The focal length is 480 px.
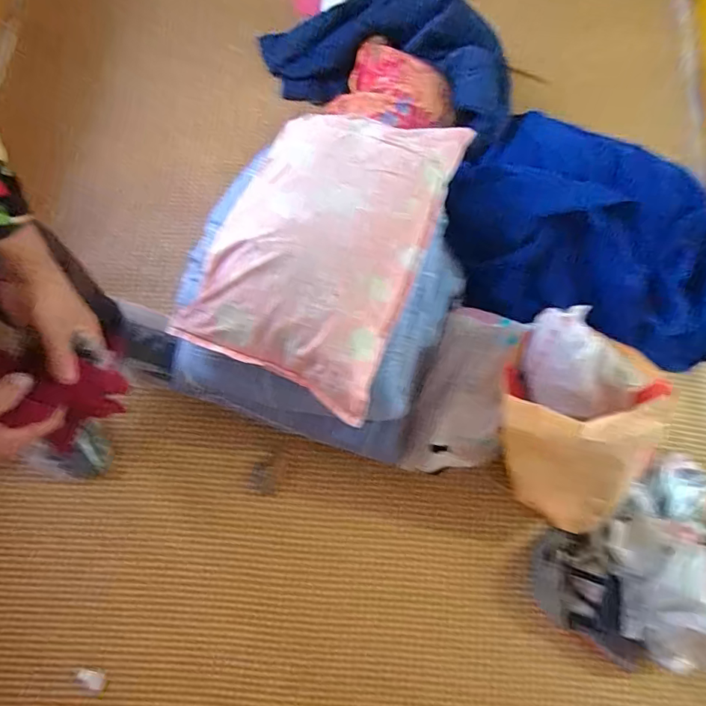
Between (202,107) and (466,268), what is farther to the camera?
(202,107)

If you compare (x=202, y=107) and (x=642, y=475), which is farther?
(x=202, y=107)

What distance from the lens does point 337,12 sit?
122.0 centimetres

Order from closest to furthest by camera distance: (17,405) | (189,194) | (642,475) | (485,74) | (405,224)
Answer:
(17,405) < (405,224) < (642,475) < (485,74) < (189,194)

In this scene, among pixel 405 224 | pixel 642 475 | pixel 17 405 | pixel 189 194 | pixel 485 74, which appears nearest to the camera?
pixel 17 405

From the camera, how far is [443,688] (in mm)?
905

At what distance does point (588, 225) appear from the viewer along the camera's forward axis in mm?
966

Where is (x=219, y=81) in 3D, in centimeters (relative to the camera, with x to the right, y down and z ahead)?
(-35.5, -72.1, 127.7)

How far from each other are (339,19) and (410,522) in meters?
1.22

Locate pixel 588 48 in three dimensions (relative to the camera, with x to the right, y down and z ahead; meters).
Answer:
(0.658, -0.850, 1.339)

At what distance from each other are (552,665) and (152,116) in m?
1.52

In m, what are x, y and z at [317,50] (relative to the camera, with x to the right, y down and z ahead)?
(-0.091, -0.772, 1.224)

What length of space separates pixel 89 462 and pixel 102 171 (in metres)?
0.71

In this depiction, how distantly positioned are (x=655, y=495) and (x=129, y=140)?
143.4 centimetres

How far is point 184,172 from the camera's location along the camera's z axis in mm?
1212

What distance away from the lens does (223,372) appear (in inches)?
34.50

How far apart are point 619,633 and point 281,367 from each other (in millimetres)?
795

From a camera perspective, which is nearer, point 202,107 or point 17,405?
point 17,405

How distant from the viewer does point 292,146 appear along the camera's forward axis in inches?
33.71

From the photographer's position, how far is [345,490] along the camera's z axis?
98.7 cm

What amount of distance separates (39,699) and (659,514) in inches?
46.42

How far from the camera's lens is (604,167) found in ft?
3.18

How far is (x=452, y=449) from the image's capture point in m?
0.89
